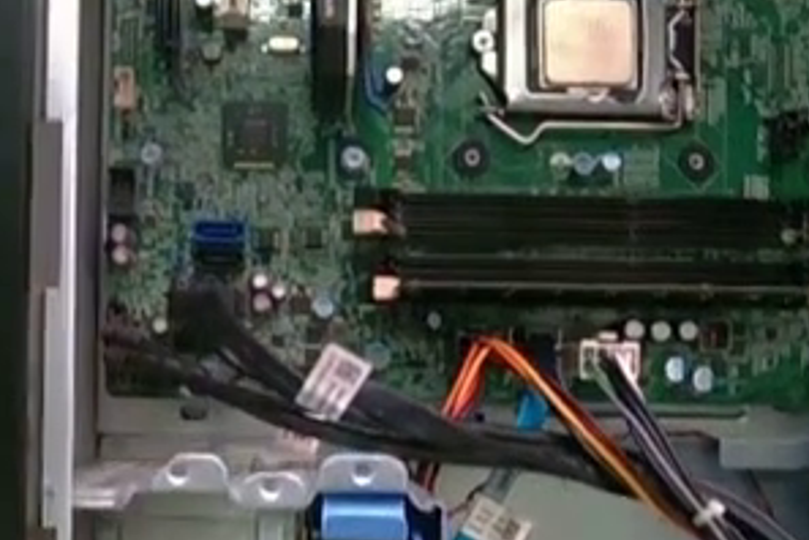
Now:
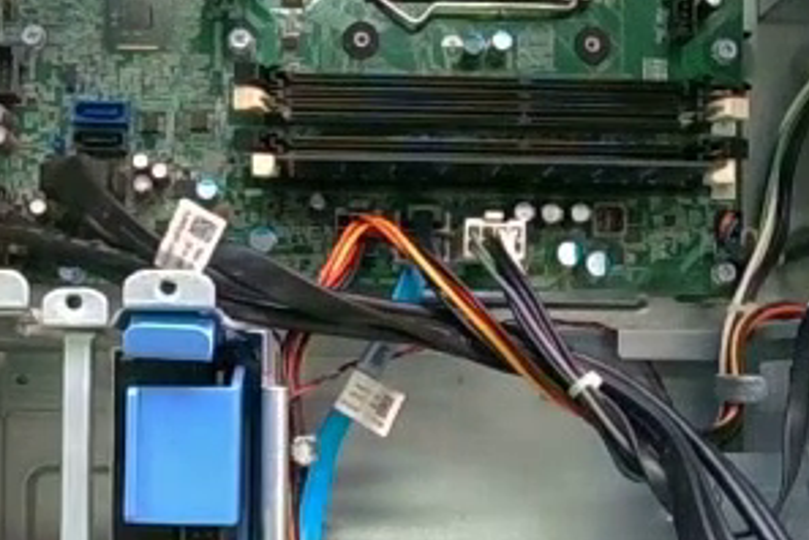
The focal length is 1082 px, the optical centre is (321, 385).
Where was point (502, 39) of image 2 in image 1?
[610, 158]
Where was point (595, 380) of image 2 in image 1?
[718, 508]
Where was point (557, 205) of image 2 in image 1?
[666, 323]
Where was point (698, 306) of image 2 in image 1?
[796, 416]
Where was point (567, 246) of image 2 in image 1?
[674, 361]
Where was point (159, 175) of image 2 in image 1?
[278, 295]
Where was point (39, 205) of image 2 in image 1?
[161, 325]
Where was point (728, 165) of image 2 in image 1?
out of view
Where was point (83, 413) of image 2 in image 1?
out of view
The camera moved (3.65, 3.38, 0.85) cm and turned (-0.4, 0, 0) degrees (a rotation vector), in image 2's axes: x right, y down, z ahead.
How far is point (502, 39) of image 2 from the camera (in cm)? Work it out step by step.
In image 1: (610, 158)
Lens distortion: small
With the camera's turn undone = (610, 158) rotated by (0.4, 0, 0) degrees = (610, 150)
Disparity in y = 150 − 39 = 111 px
Pixels from centre = 150 − 385 = -235 px
Depth = (focal length × move down − pixels from centre × move ahead) / disparity = (1082 × 3.38 − (-235) × 0.85) / 111 = (3657.16 − (-199.75)) / 111 = 3856.91 / 111 = 34.7 cm
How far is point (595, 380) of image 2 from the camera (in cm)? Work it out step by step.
In image 1: (718, 508)
Lens distortion: small
With the camera's turn undone = (718, 508) rotated by (0.4, 0, 0) degrees = (718, 500)
Disparity in x = 718 − 595 = 123 px
Pixels from centre = 718 − 321 = 397 px
Depth = (focal length × move right − pixels from centre × move ahead) / disparity = (1082 × 3.65 − 397 × 0.85) / 123 = (3949.3 − 337.45) / 123 = 3611.85 / 123 = 29.4 cm
